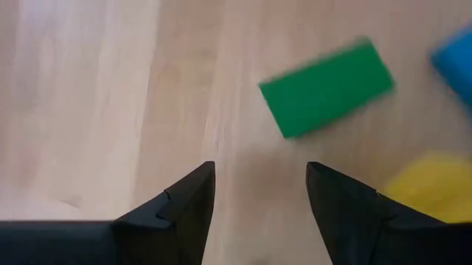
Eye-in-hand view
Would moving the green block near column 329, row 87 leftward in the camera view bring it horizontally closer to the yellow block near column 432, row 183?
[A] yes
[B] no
B
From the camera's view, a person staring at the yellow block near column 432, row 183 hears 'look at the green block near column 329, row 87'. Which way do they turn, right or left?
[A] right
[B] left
B
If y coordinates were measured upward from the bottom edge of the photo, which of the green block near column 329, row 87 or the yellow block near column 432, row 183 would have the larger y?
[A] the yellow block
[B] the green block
B
